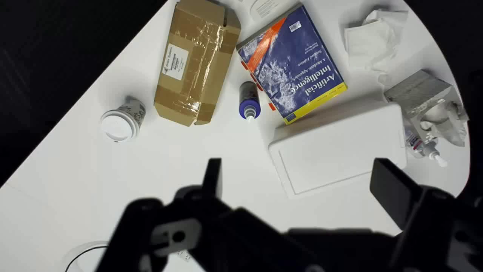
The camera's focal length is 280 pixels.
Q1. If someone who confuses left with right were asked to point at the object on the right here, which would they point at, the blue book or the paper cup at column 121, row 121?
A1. the paper cup

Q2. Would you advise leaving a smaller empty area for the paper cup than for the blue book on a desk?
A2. yes

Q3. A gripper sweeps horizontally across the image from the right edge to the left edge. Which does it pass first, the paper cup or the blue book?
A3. the blue book

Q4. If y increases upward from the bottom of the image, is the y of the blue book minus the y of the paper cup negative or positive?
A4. positive

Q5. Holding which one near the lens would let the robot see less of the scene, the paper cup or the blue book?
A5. the blue book

